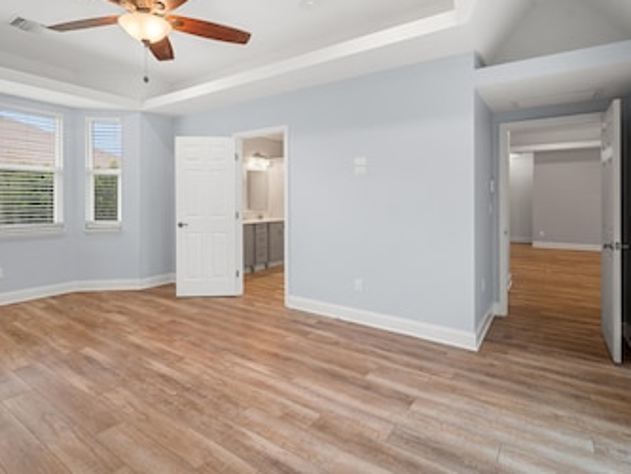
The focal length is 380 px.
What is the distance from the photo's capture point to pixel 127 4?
2.05m

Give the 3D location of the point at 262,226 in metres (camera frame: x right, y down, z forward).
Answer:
(-0.97, -0.22, 6.27)

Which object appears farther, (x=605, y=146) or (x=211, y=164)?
(x=211, y=164)

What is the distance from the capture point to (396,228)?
3536 mm

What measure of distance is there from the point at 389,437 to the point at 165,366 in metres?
1.63

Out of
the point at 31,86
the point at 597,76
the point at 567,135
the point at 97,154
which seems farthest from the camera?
the point at 567,135

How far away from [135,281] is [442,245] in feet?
13.0

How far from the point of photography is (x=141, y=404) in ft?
7.30

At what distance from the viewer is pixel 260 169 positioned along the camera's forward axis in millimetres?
7085

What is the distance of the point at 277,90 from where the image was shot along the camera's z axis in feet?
13.1

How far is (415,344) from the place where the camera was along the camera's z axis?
3324 mm

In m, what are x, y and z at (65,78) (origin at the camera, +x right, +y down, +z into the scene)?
(-3.09, -1.95, 4.17)

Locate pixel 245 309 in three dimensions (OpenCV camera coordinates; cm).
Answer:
(-83, 78, 418)

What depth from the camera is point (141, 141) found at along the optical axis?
4.81 metres

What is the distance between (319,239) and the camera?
13.1ft

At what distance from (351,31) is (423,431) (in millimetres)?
3470

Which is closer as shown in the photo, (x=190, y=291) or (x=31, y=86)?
(x=31, y=86)

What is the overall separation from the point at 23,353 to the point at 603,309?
484 centimetres

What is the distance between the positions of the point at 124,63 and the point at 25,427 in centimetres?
413

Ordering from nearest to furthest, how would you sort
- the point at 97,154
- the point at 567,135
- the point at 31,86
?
the point at 31,86 < the point at 97,154 < the point at 567,135

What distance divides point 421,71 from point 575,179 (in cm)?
725

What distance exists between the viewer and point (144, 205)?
4.95m
